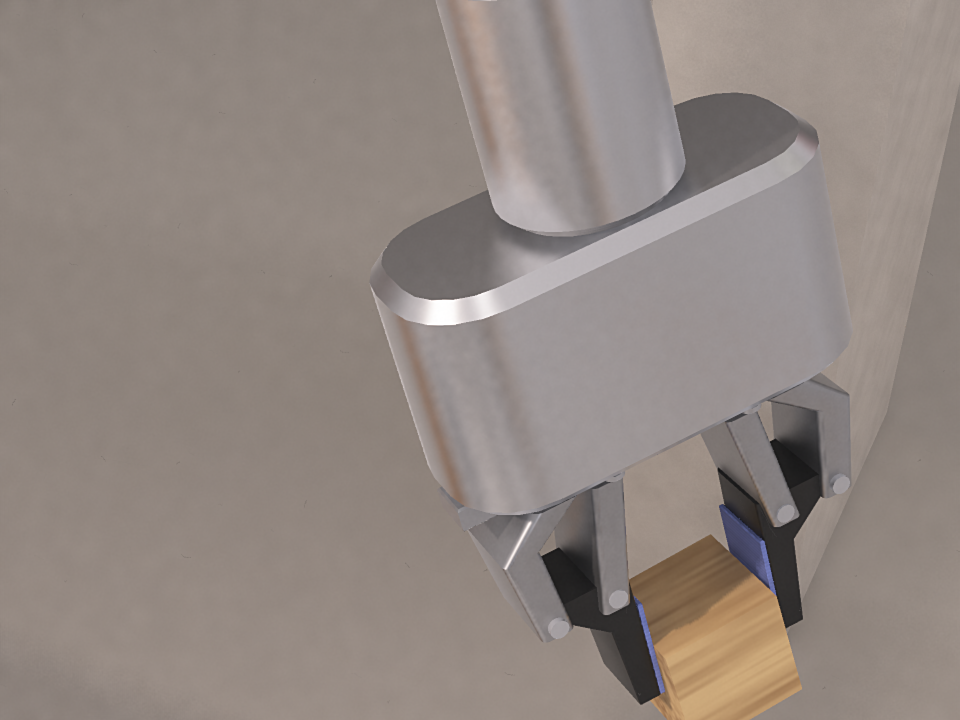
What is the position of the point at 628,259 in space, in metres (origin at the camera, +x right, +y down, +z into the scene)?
(0.029, -0.020, 0.421)

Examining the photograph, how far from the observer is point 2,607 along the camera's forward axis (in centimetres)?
177.4

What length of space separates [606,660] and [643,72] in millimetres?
155

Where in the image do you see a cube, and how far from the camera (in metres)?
(715, 636), 0.484 metres

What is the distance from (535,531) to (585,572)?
0.026m

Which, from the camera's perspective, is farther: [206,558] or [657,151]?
[206,558]

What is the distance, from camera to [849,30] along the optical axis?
140.5 cm

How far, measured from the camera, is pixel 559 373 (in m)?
0.425

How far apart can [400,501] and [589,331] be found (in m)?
1.473

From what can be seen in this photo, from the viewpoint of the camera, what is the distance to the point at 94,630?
5.770 feet

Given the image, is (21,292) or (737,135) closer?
(737,135)

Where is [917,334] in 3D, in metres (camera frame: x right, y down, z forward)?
(0.432, -0.025, 2.095)

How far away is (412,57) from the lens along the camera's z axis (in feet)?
8.006

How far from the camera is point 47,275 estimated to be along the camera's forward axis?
2.111 metres

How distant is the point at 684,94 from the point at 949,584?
57.9 cm

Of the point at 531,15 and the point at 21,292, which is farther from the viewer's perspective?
the point at 21,292

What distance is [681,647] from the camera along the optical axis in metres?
0.481

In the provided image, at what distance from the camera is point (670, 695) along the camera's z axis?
49.2 centimetres
